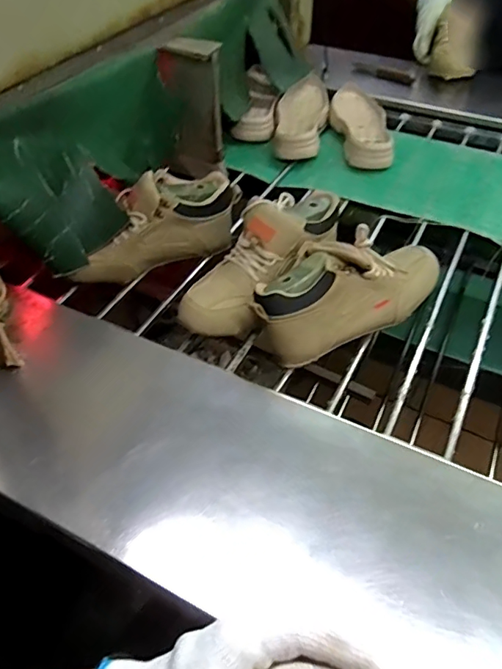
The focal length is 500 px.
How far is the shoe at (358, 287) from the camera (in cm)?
64.0
